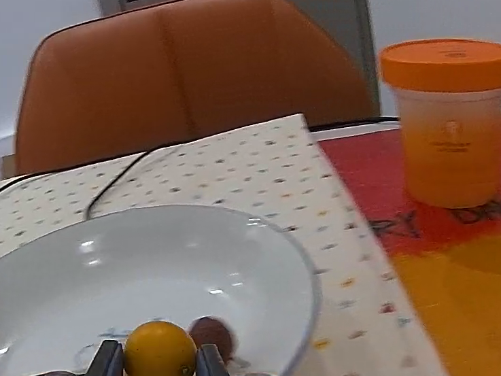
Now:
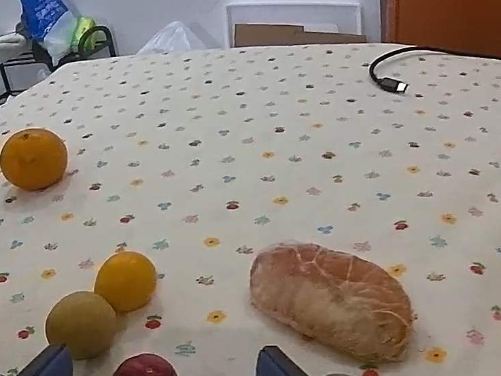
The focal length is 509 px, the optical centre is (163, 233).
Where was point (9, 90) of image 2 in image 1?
out of view
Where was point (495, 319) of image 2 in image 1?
out of view
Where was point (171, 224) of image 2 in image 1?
out of view
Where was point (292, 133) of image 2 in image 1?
out of view
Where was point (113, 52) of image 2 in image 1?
out of view
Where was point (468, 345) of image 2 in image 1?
out of view
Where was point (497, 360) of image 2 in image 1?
out of view
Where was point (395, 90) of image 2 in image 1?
out of view
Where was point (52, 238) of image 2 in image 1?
out of view
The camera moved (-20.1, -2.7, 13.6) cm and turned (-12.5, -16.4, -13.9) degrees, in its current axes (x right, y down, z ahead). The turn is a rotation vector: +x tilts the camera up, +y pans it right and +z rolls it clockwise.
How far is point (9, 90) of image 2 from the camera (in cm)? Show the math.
Same point in image 1: out of view, so can't triangulate
Estimated depth ≈ 219.3 cm
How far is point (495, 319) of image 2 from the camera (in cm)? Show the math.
Same point in image 1: out of view, so can't triangulate
Estimated depth ≈ 16.6 cm
